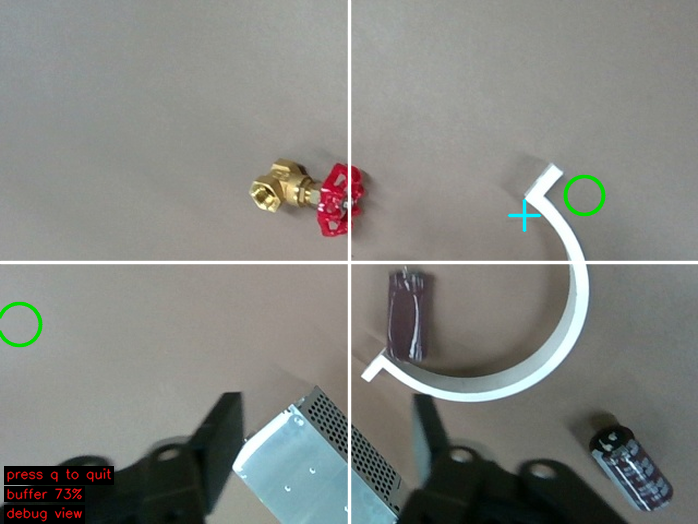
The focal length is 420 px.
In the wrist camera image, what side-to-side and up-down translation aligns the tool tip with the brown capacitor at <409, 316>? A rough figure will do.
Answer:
5 centimeters to the right; 1 centimeter up
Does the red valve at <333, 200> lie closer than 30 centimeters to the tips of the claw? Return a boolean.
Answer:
true
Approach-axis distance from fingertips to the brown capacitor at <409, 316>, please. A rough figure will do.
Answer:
14 centimeters
